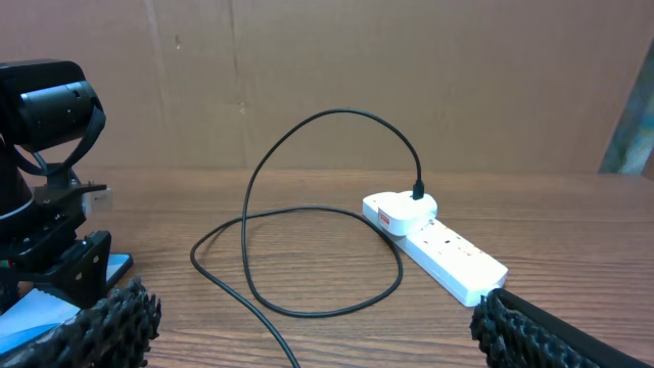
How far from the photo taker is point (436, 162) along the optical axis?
62.5cm

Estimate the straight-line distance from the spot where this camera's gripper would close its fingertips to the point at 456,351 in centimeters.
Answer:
24.7

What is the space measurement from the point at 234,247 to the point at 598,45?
0.639m

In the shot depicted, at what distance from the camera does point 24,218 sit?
259mm

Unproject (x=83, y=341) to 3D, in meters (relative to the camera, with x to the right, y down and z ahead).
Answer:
(-0.048, 0.032, 0.066)

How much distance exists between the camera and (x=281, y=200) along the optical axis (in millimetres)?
523

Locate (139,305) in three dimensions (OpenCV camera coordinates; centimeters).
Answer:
(-4.8, 3.2, 8.5)

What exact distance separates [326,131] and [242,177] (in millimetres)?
174

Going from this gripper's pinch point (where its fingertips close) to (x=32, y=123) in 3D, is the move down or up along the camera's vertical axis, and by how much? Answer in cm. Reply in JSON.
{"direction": "up", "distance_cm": 7.9}

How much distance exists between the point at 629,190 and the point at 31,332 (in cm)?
82.4

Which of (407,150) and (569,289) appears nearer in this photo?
(569,289)

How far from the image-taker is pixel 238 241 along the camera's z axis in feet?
1.407

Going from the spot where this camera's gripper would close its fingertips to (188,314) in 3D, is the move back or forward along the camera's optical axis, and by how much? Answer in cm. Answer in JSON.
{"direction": "forward", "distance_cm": 22.8}

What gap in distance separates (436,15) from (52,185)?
54.3cm

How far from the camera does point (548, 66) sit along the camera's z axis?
1.783ft

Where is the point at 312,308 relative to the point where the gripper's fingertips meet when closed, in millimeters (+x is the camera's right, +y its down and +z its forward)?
(-12, 89, 234)

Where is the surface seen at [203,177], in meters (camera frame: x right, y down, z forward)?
(-0.220, -0.010, 0.607)

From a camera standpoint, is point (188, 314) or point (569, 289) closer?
point (188, 314)

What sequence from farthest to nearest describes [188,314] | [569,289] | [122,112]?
1. [122,112]
2. [569,289]
3. [188,314]

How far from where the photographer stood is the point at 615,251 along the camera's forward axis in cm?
40.5

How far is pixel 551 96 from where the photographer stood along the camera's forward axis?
0.564m

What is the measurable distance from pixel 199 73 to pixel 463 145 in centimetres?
48.9

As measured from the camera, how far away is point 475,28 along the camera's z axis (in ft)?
1.716

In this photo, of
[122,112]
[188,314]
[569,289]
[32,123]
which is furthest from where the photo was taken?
[122,112]

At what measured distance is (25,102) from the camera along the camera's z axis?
0.239m

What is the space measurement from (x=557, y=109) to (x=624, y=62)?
0.114 meters

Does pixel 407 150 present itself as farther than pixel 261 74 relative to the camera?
Yes
